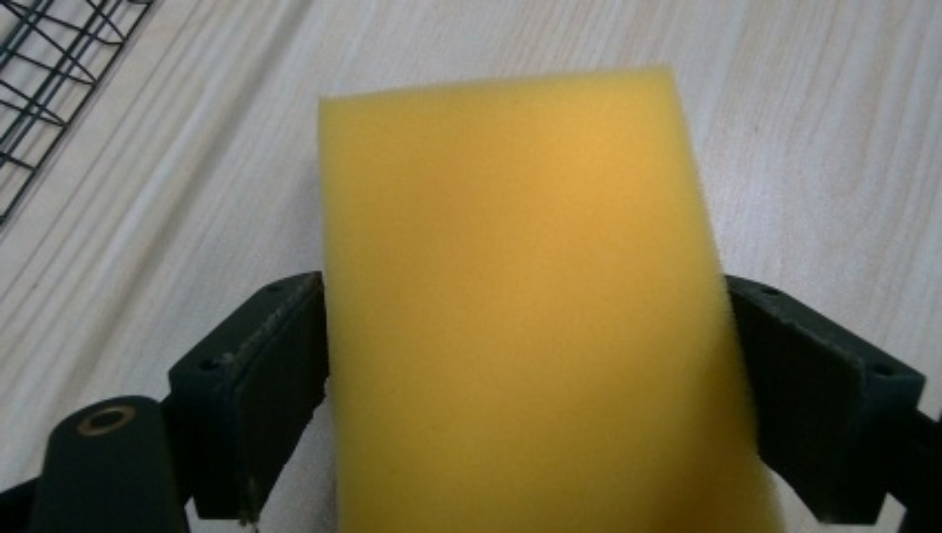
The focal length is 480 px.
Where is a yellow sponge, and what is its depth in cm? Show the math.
Location: (523, 309)
Opposite edges: (330, 322), (727, 300)
Span in the image = √((727 − 330)² + (322 − 300)²) = 398 px
True span ≈ 6.8 cm
Depth = focal length × true span / span in the image = 480 × 6.8 / 398 = 8.2 cm
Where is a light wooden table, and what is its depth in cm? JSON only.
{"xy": [834, 123], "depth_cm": 12.5}
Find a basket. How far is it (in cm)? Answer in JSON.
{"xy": [52, 67], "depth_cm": 12.4}
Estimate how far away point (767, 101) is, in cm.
12.7
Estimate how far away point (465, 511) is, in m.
0.07
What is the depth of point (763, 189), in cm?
12.1
